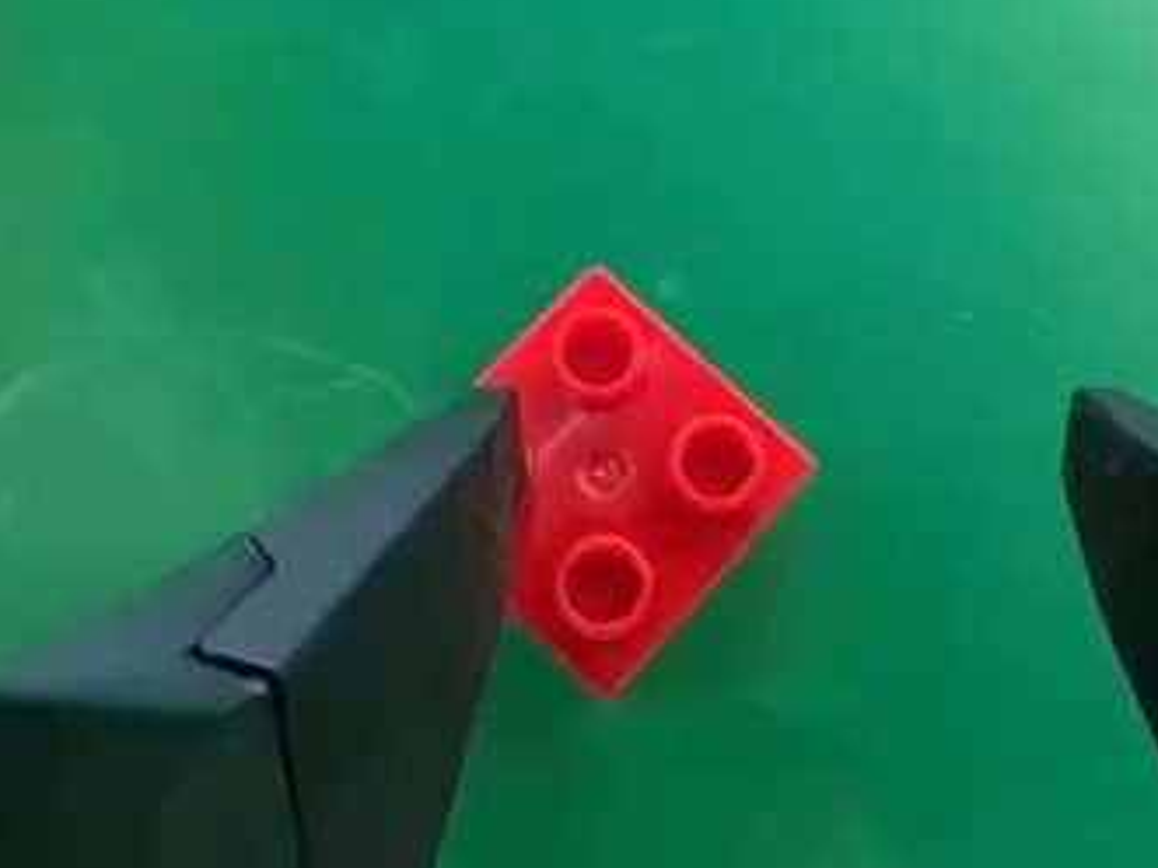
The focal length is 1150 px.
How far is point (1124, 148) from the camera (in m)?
0.155
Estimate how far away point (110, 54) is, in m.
0.145
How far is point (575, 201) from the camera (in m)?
0.144
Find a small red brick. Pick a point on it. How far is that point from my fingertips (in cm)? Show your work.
Where the fingertips would meet: at (827, 462), depth: about 10.9 cm
Small red brick: at (645, 470), depth: about 11.5 cm
Forward = object depth - fingertip depth = 11.5 - 10.9 = 0.6 cm
Right of the fingertips: about -1.8 cm
Down from the fingertips: about 0.2 cm
Total distance = sqrt(forward^2 + right^2 + down^2) = sqrt(0.6^2 + (-1.8)^2 + 0.2^2) = 1.9 cm
